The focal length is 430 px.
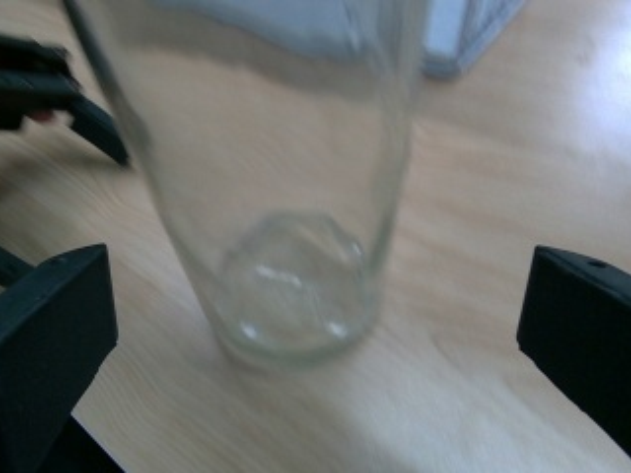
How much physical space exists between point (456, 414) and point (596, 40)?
0.30 m

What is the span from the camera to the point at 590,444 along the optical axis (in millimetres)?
150

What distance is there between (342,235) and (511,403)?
0.321 feet

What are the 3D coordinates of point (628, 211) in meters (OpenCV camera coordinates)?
(0.147, -0.012, 0.215)

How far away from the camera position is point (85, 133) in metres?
0.24

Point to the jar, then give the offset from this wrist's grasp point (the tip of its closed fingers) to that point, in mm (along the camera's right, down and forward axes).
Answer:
[284, 198], offset (-15, -27, 117)

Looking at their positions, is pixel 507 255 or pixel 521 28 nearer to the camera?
pixel 507 255

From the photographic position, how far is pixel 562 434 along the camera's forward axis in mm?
152

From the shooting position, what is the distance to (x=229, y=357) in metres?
0.17

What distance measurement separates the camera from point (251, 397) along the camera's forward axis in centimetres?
16.1

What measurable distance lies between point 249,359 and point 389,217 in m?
0.10

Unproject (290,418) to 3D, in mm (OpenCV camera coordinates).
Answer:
(-9, 67, 156)

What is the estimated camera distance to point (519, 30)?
0.33 meters

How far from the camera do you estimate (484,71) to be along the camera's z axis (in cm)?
29.8

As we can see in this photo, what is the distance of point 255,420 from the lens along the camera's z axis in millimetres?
156

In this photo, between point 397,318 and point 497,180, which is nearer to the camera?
point 397,318

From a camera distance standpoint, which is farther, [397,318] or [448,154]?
[448,154]

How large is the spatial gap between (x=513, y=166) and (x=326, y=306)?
0.433 ft
